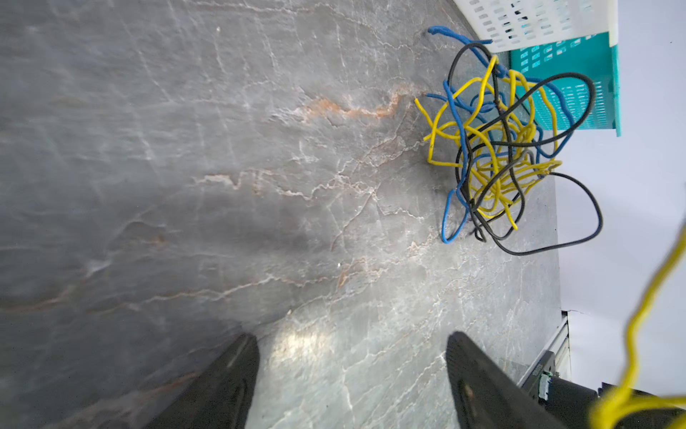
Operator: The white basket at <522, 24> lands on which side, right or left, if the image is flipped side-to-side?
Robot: left
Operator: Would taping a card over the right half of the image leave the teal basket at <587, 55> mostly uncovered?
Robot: no
